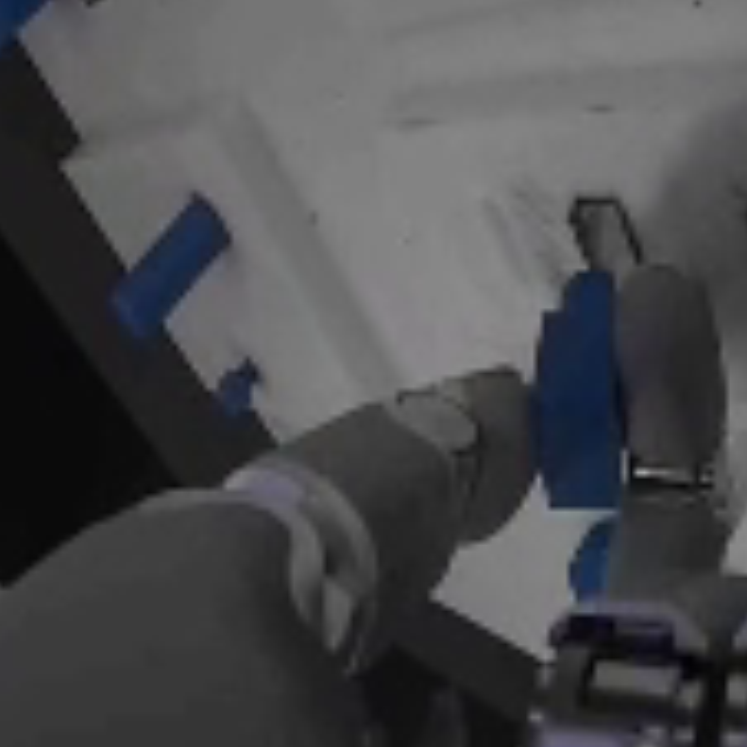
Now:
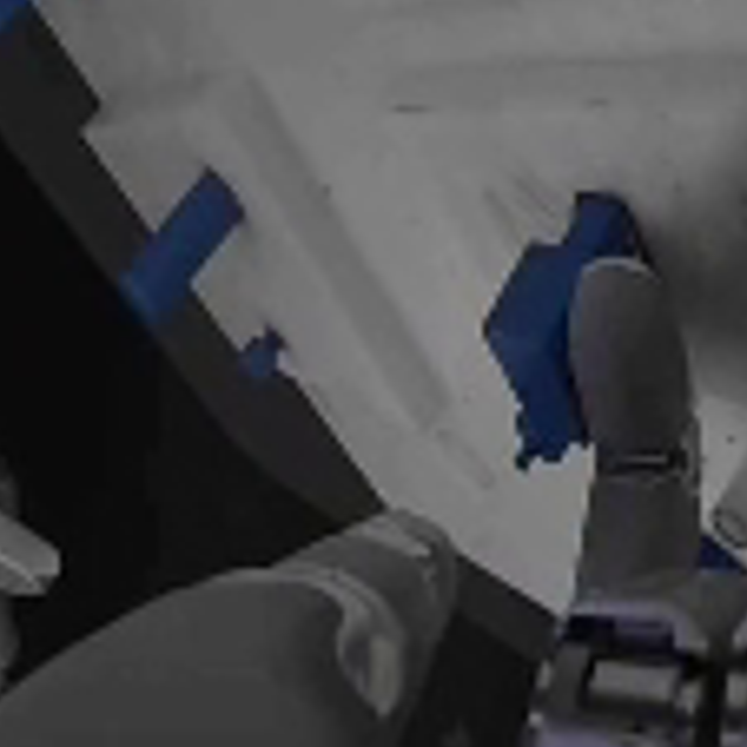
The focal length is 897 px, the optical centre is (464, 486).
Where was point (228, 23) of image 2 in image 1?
[226, 50]
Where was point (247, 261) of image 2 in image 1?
[230, 290]
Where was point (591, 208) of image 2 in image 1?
[590, 212]
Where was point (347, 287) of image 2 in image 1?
[331, 313]
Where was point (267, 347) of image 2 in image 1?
[242, 381]
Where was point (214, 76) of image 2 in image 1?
[208, 104]
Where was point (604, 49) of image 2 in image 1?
[604, 63]
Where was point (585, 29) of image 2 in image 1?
[586, 45]
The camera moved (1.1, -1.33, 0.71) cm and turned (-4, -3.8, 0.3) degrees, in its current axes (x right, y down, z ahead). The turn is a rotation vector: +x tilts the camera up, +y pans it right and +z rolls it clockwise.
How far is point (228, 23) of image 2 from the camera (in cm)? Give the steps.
Same point in image 1: (226, 50)
Lens distortion: too large to triangulate
Depth ≈ 20.8 cm
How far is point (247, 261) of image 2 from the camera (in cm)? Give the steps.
Same point in image 1: (230, 290)
Lens distortion: too large to triangulate
Depth ≈ 27.9 cm
